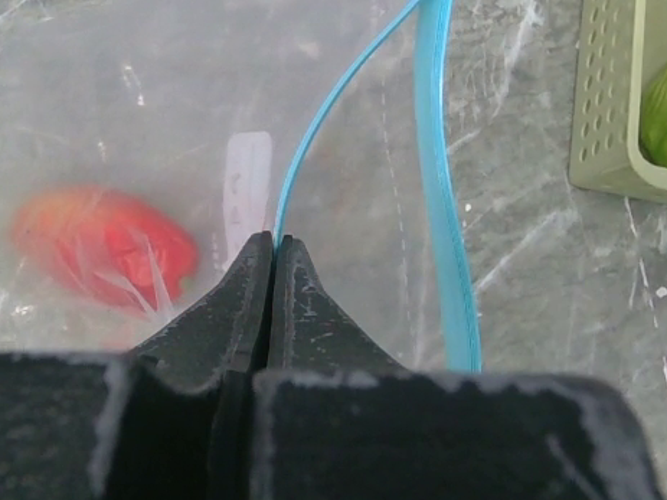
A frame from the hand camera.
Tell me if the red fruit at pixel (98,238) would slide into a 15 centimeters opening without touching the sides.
yes
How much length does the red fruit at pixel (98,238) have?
10.7 centimeters
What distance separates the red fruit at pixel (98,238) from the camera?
35.2 centimeters
